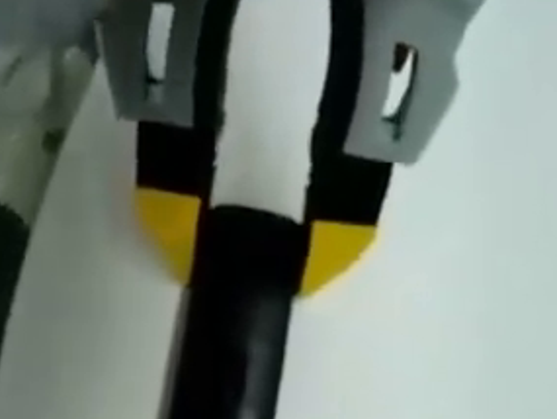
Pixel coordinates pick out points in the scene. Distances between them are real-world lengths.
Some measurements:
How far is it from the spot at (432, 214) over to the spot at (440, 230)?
0.3 inches
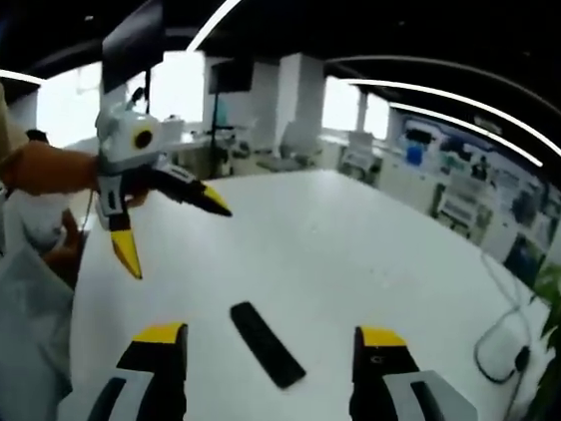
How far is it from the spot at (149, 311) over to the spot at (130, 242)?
7.4 inches
